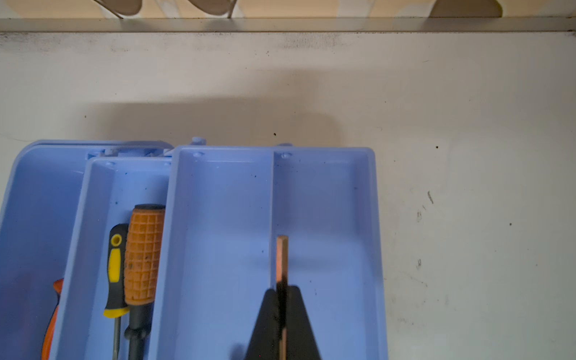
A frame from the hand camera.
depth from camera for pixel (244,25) 31.9 cm
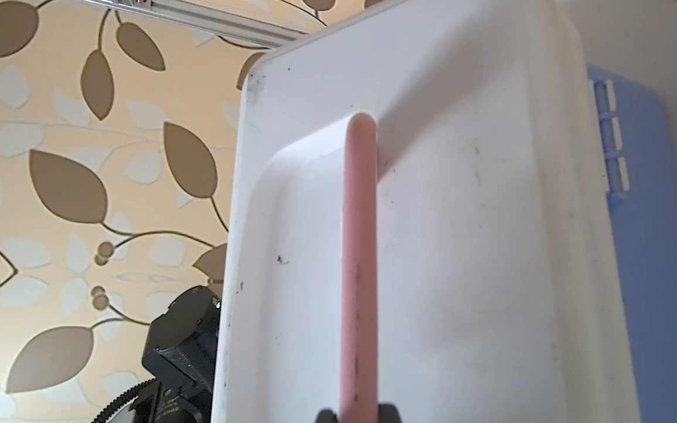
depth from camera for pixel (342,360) 8.3 cm
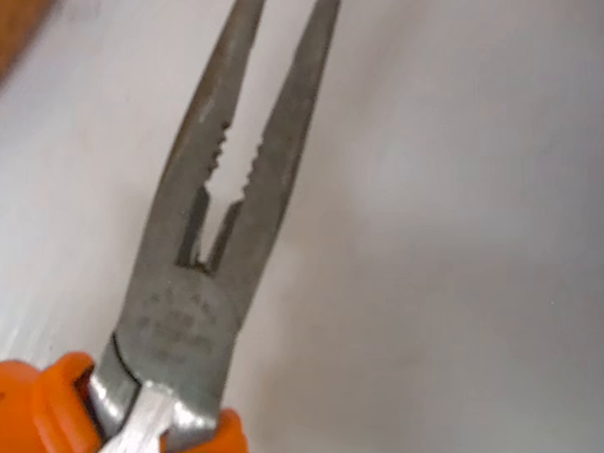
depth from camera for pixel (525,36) 13.3 cm
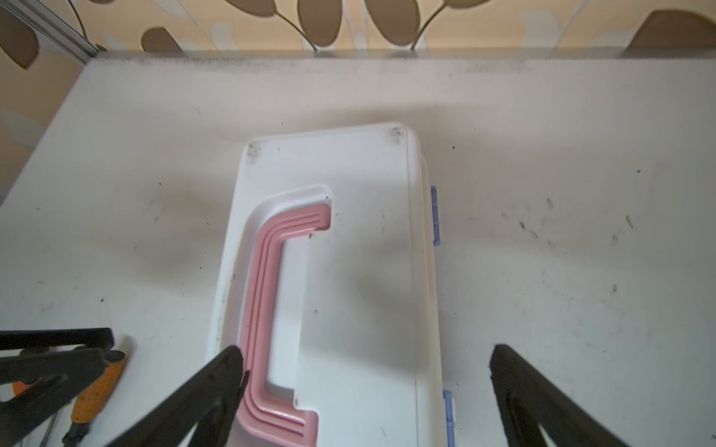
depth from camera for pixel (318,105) 36.1 cm
